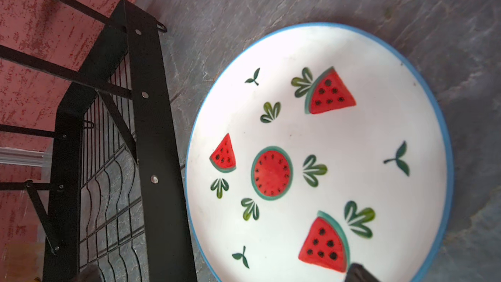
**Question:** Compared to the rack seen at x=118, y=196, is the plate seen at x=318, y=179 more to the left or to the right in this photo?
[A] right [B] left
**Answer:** A

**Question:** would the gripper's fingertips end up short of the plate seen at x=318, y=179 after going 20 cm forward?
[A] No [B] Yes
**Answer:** A

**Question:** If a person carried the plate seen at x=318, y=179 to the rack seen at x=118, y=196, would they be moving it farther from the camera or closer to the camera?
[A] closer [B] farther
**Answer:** B

